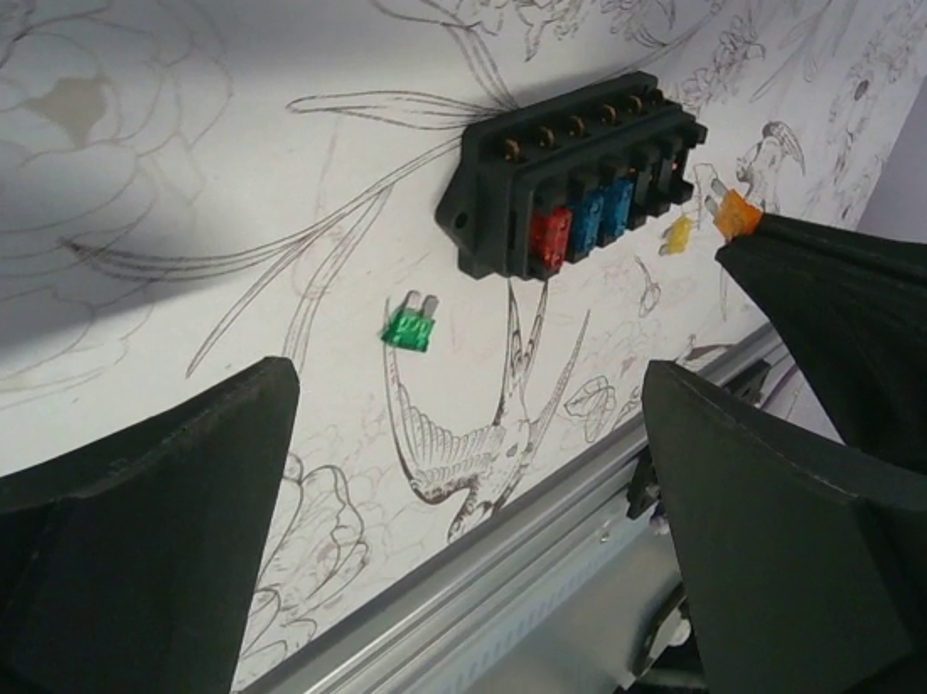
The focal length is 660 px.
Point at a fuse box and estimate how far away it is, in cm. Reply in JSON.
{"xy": [558, 176], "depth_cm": 19.7}
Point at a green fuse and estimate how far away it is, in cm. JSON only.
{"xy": [412, 324], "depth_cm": 21.9}
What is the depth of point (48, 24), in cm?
11.4
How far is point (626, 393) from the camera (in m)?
0.393
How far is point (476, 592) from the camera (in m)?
0.365
